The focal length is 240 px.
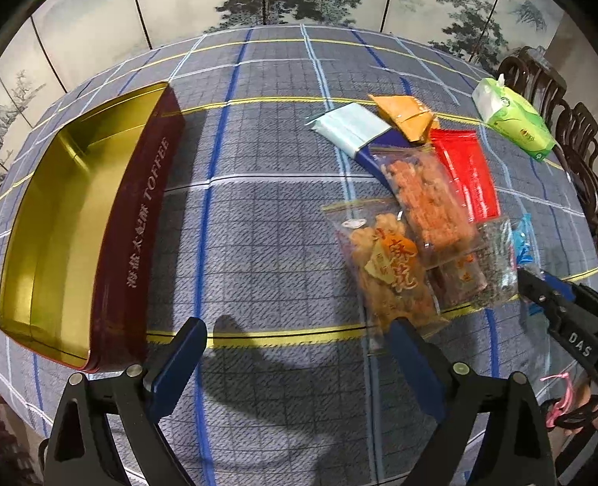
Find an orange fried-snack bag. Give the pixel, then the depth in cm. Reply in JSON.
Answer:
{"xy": [389, 272], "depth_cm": 12.5}

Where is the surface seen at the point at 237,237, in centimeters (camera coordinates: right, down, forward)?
(-4.0, -0.4, 15.1)

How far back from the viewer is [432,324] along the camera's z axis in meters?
0.119

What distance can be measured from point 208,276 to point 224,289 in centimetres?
1.4

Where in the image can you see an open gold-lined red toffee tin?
(48,237)

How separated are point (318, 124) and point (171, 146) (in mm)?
127

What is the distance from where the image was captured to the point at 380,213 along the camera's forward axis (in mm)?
153

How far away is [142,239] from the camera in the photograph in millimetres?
132

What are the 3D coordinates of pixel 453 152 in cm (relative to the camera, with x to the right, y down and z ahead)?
(11.9, -7.1, 14.7)

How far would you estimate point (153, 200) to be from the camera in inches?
5.85

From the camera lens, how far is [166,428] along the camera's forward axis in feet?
0.321

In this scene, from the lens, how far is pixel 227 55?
0.269 meters

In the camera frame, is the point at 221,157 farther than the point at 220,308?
Yes

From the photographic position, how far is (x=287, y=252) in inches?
5.87

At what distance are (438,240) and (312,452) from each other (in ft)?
0.469

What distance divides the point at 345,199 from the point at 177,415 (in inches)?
7.22

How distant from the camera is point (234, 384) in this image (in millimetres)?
115

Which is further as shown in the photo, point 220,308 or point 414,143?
point 414,143

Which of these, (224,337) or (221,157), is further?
(221,157)
